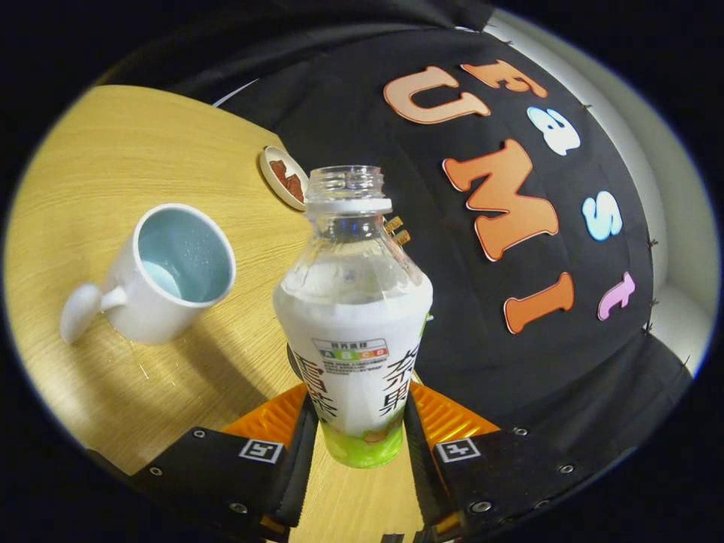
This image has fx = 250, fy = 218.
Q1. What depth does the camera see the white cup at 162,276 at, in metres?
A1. 0.178

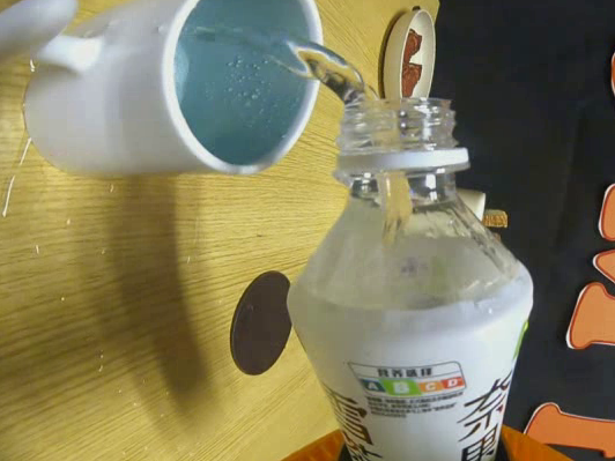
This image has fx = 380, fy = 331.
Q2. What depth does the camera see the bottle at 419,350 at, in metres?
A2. 0.068

